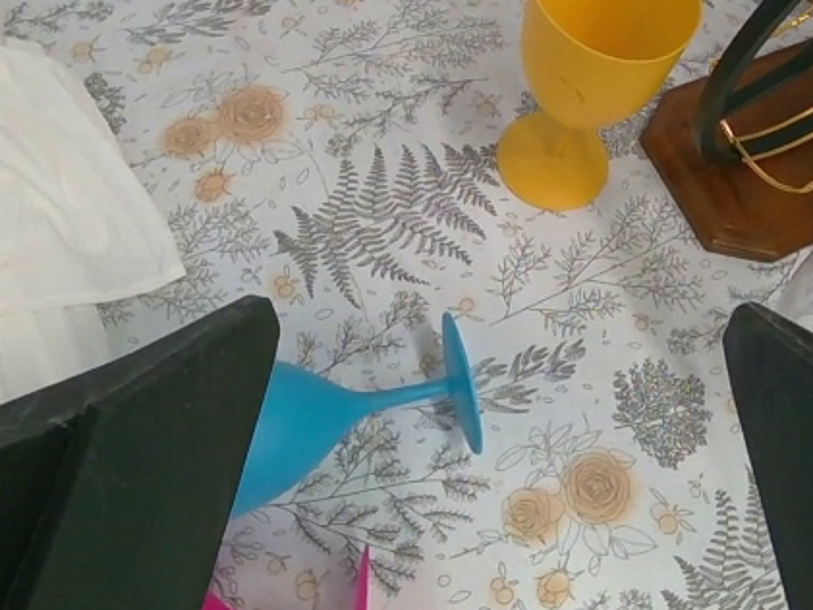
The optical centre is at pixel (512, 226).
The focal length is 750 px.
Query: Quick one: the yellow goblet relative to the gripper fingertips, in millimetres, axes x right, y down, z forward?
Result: (58, -131, 256)
